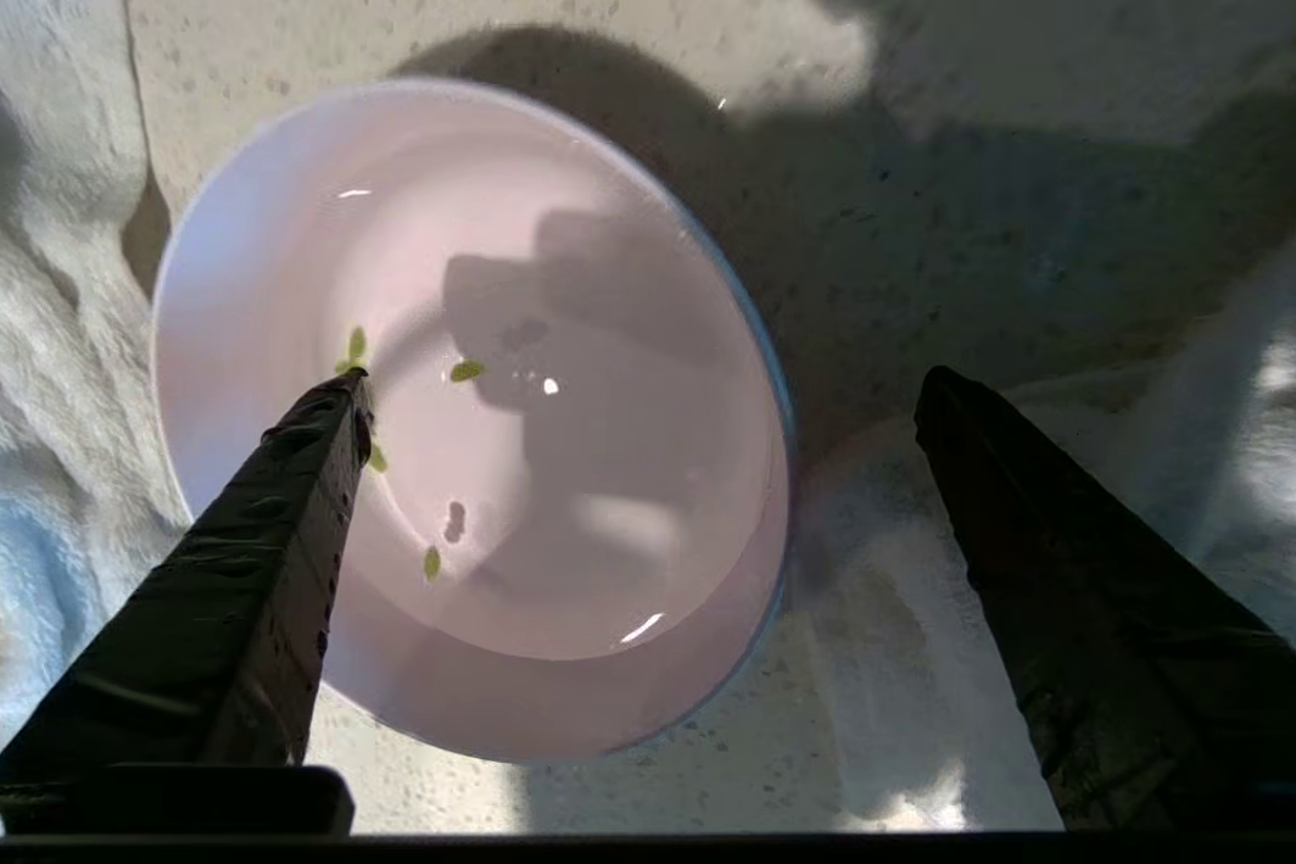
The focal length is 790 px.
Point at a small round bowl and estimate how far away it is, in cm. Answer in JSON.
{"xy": [429, 238], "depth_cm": 15.9}
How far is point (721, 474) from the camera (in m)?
0.160
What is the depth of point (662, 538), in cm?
17.0
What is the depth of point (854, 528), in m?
0.152
